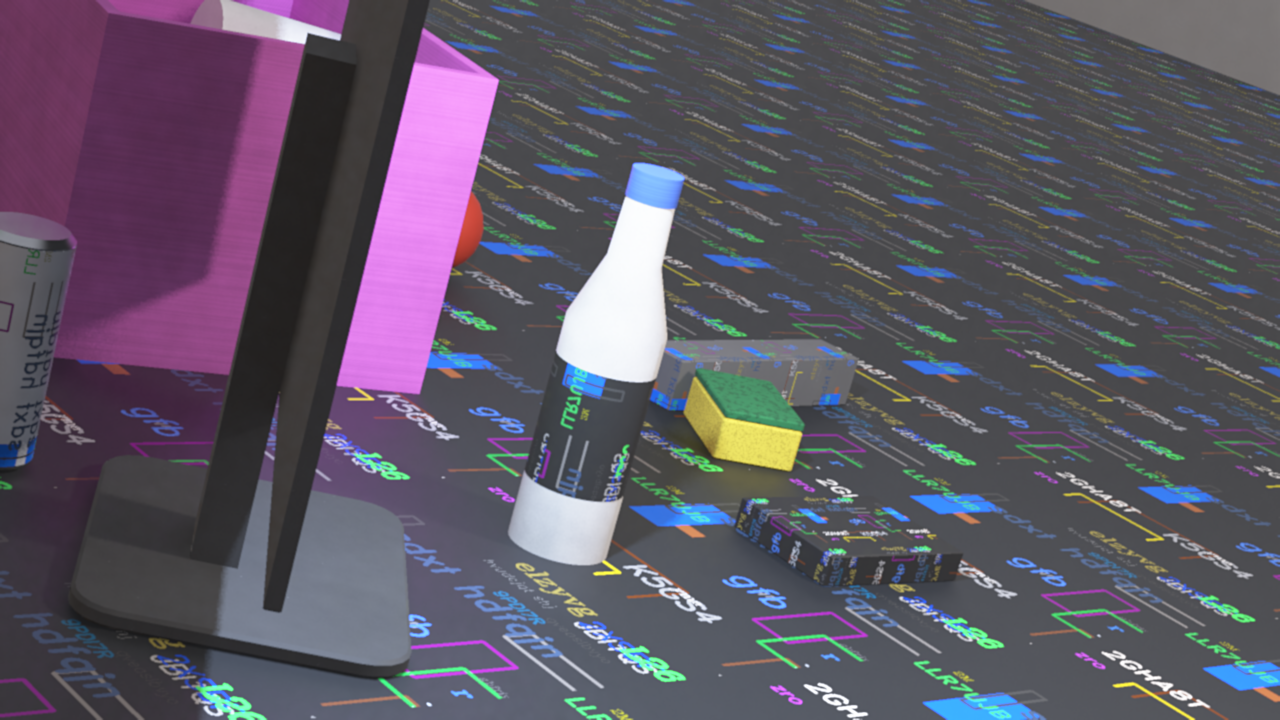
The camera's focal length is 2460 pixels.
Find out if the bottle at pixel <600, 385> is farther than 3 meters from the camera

No.

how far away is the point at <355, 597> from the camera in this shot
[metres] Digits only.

1.27

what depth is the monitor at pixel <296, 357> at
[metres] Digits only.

1.18

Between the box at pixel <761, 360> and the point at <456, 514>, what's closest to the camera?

point at <456, 514>

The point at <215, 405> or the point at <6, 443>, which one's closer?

point at <6, 443>

